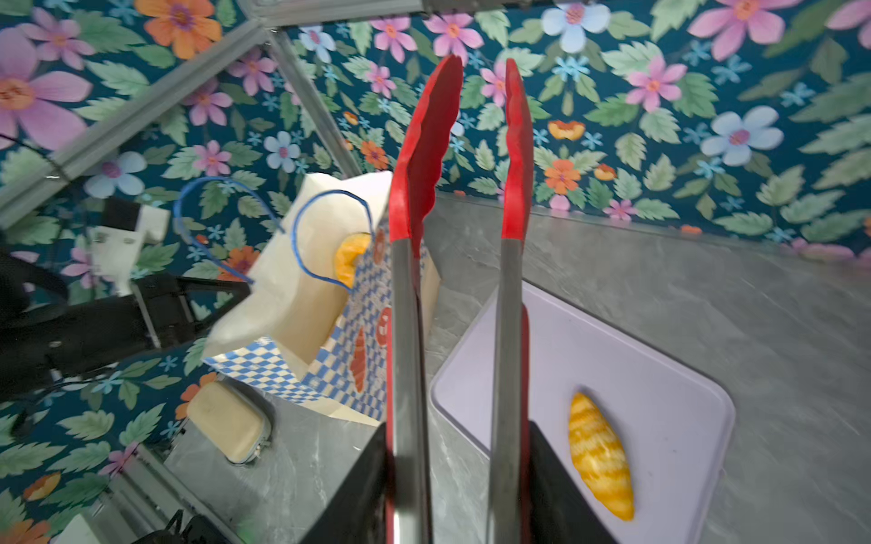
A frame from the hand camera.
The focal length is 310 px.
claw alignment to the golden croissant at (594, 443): 18.2 cm right, then 28.7 cm down
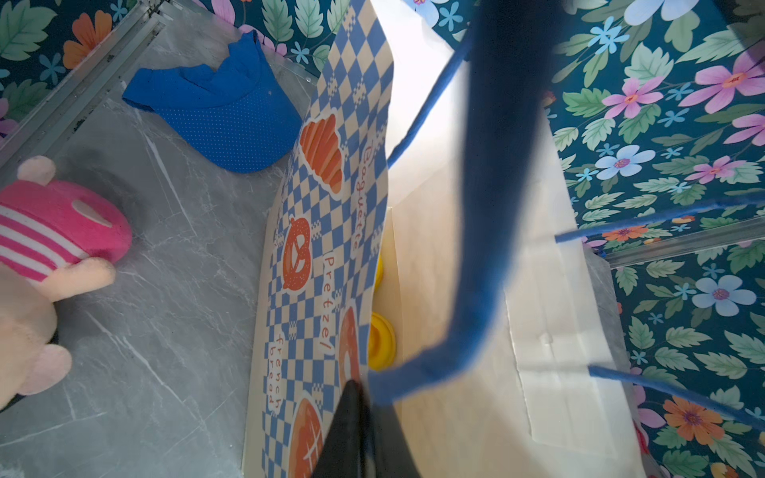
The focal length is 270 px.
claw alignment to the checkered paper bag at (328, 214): 2.1 cm left, then 3.4 cm up
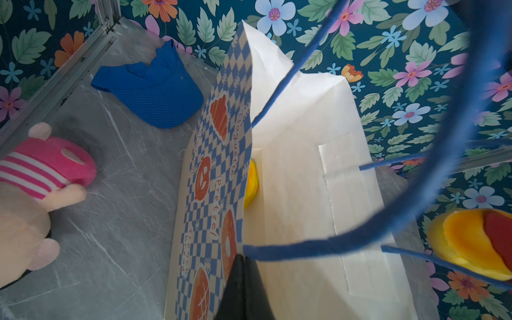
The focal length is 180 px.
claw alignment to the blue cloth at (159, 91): 18.0 cm left, then 4.2 cm up
